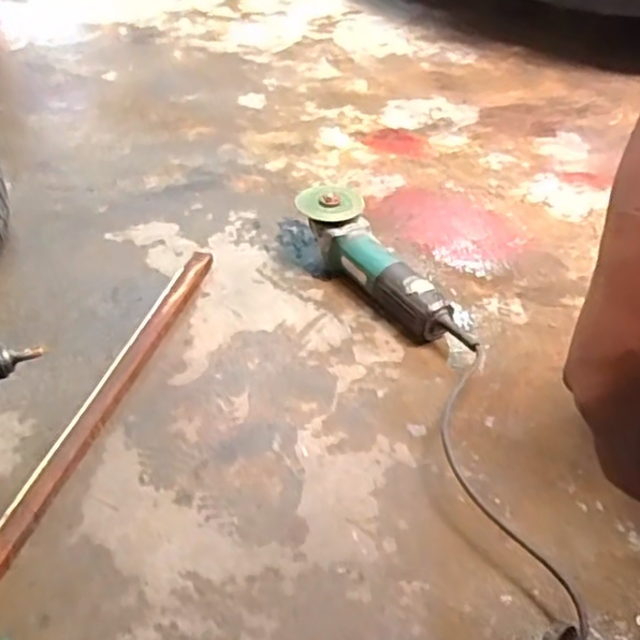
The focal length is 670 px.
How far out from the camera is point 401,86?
1.43 metres

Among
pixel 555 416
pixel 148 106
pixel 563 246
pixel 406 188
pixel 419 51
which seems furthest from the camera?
pixel 419 51

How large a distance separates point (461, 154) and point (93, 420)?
2.608 ft

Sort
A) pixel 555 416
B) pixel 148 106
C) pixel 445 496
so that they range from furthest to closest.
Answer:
pixel 148 106
pixel 555 416
pixel 445 496

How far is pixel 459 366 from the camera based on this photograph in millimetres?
762

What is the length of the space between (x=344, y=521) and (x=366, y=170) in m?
0.69

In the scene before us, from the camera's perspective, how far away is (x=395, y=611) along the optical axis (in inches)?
21.47

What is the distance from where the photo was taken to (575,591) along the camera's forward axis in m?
0.55

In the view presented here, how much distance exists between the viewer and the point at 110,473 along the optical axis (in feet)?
2.17

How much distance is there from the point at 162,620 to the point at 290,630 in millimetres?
104

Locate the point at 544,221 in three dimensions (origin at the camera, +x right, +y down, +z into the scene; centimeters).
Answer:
(33.9, -14.8, 101.0)

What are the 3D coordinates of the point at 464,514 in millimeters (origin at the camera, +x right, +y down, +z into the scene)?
(133, 179, 614)

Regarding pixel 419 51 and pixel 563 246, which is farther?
pixel 419 51

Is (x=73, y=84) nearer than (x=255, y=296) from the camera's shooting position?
No

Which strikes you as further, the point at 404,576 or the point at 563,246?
the point at 563,246

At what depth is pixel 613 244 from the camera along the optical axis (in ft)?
1.08

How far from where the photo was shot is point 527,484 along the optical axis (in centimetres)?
63.7

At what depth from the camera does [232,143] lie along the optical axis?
1203 mm

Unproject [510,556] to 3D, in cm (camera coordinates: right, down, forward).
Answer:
(16.5, 20.5, 58.0)

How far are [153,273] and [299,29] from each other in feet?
3.46

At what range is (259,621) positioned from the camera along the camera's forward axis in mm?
541

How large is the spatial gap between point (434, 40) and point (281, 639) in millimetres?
1488

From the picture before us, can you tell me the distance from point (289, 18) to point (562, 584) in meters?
1.61
